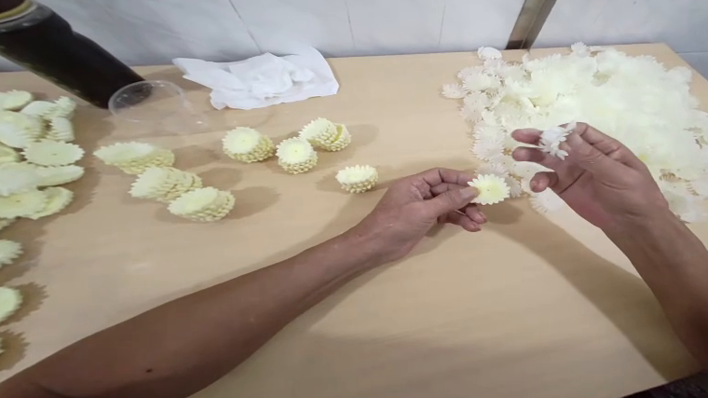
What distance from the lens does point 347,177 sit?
0.35 meters

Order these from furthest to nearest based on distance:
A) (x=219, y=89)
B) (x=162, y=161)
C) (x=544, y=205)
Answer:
(x=219, y=89) → (x=162, y=161) → (x=544, y=205)

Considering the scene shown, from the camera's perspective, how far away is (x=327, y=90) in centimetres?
43.6

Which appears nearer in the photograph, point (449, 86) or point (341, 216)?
point (341, 216)

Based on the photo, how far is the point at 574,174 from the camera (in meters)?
0.24

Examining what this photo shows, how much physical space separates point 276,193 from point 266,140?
8.9cm

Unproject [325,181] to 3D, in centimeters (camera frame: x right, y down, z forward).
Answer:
(-3.3, -3.0, 38.6)

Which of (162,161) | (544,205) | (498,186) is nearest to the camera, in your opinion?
(498,186)

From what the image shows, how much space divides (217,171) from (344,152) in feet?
0.50

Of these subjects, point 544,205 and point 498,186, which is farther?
point 544,205

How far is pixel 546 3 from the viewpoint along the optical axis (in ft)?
1.09

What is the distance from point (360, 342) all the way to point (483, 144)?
0.30 m

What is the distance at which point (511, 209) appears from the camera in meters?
0.34

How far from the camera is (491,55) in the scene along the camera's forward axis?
0.42 meters

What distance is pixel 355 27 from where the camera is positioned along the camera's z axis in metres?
0.42

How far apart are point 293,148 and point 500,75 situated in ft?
1.11

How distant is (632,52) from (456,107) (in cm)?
36.1

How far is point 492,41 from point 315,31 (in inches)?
12.30

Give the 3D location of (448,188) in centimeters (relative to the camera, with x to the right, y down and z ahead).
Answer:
(10.1, -1.3, 31.4)

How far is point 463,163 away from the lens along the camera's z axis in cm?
36.1

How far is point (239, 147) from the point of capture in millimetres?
373

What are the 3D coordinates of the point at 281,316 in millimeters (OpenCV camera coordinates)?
(-52, 122, 300)

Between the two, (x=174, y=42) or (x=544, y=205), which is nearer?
(x=544, y=205)
